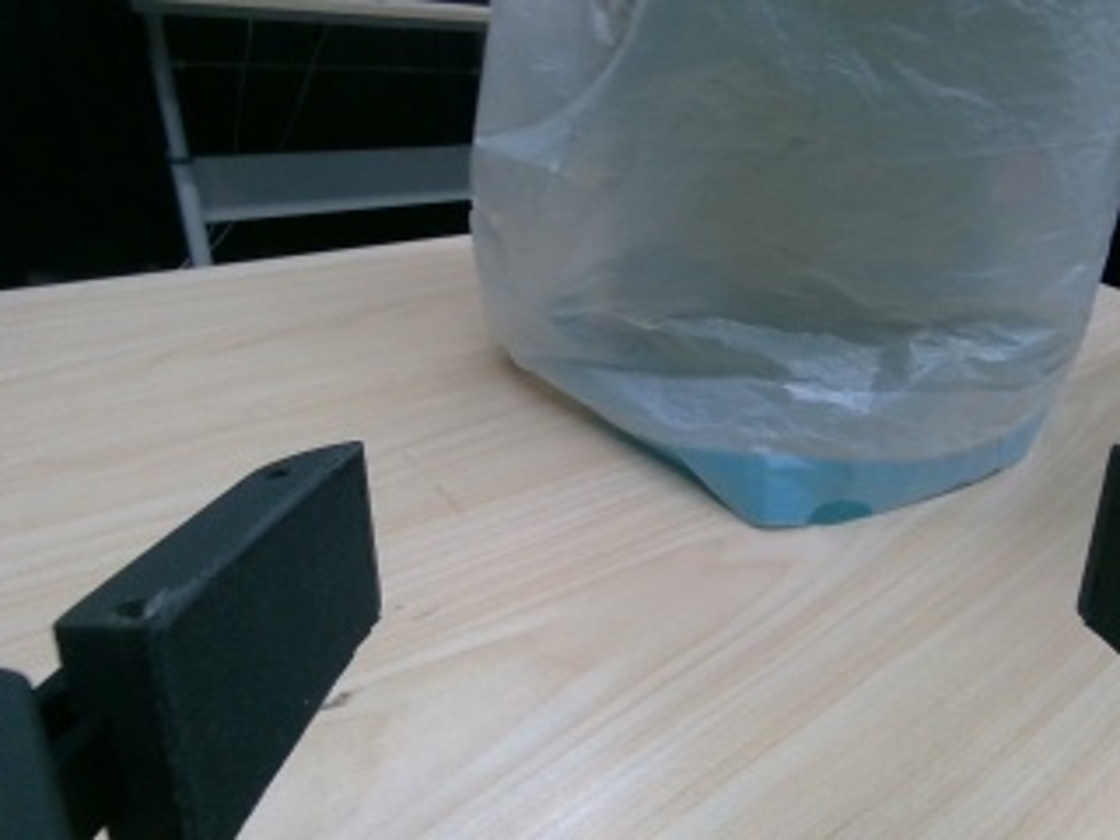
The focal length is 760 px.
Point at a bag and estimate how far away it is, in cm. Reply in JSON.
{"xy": [796, 229], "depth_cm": 24.5}
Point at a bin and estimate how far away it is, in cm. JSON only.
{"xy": [831, 491], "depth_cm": 27.7}
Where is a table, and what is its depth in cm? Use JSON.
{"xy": [621, 645], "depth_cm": 22.2}
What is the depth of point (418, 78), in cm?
196.9
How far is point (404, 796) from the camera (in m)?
0.177
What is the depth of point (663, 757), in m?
0.192
